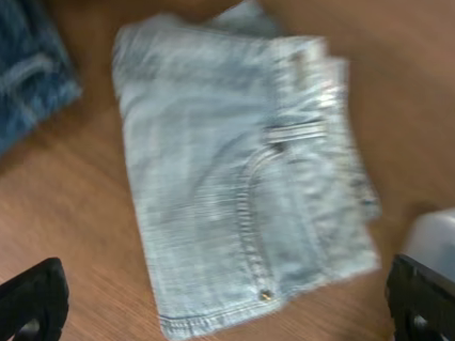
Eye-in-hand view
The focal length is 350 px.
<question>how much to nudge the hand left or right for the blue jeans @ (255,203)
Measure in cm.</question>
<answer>right 2.0cm</answer>
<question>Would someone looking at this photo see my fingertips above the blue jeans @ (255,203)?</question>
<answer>no</answer>
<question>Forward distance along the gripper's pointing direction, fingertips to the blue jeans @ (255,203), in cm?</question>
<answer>15.0cm</answer>
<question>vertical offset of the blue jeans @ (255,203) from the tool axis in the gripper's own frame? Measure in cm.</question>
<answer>down 7.9cm</answer>
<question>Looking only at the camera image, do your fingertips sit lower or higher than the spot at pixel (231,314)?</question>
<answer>higher</answer>
